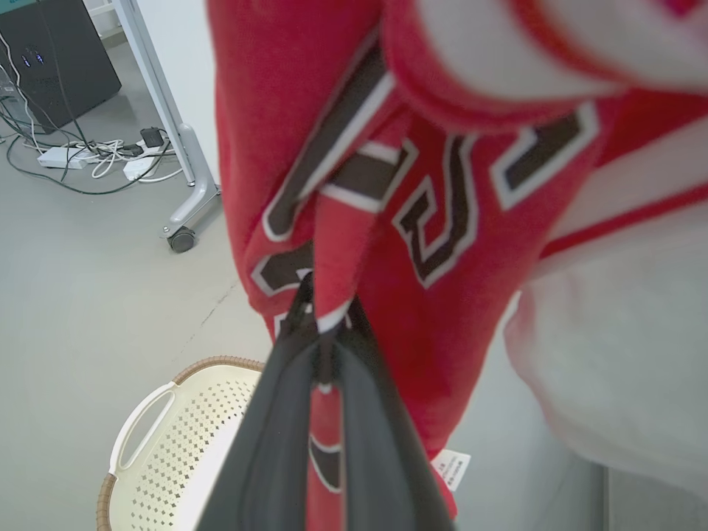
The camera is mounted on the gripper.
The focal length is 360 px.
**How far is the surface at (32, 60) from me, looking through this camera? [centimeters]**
133.7 centimeters

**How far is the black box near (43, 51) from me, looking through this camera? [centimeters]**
138.3 centimeters

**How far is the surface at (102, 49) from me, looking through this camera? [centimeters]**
169.9 centimeters

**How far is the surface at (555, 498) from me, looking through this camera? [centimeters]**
47.5 centimeters

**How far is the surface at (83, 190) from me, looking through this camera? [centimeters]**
110.1 centimeters

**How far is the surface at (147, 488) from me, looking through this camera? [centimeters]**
41.3 centimeters

